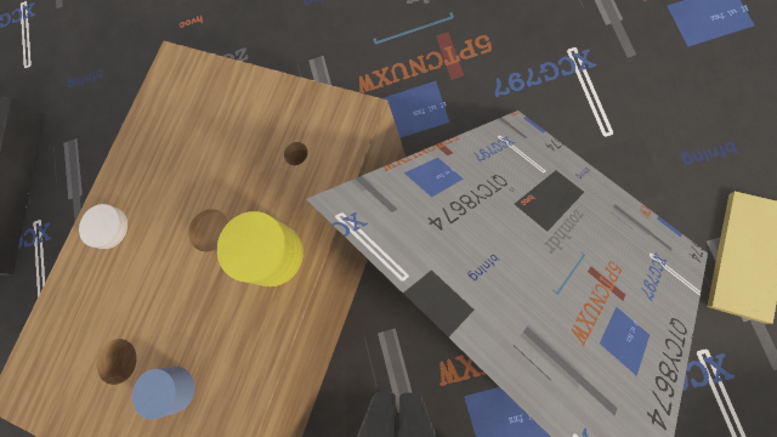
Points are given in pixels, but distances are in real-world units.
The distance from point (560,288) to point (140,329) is 188mm.
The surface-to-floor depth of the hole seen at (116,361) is 16mm.
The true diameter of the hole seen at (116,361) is 21mm.
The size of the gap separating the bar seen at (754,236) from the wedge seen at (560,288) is 5mm.
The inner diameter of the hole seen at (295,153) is 12mm.
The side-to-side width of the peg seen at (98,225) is 21mm.
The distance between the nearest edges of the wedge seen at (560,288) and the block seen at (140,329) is 6mm.
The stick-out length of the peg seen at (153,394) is 14mm.
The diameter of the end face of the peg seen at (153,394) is 20mm.
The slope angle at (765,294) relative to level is 0 deg.
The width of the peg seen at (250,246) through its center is 30mm.
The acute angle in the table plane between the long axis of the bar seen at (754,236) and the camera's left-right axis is 72 deg.
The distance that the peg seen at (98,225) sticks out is 6mm.
